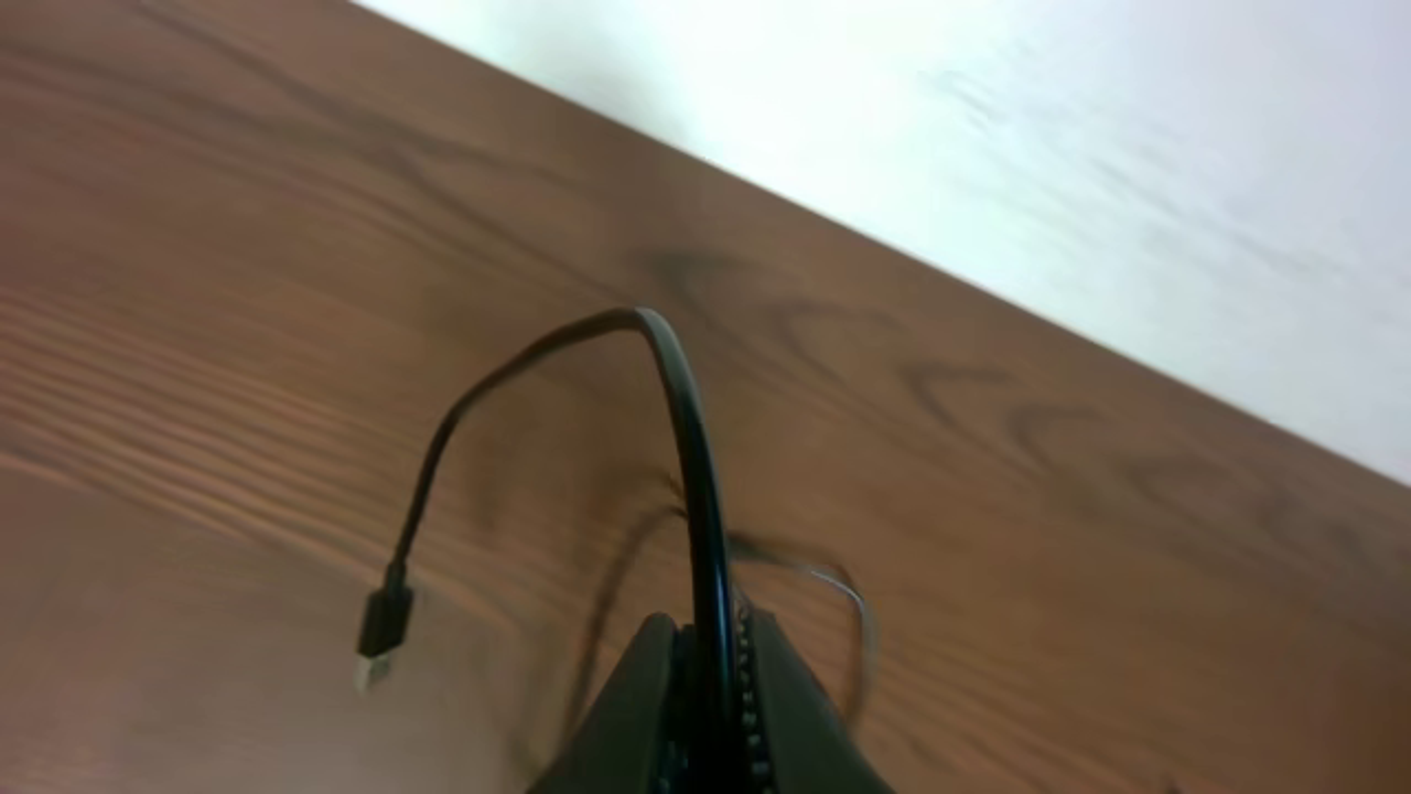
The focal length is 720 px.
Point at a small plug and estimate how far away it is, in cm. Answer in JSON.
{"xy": [389, 603], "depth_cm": 37.2}
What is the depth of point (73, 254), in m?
0.38
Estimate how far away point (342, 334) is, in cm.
41.3
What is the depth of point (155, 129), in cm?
42.2
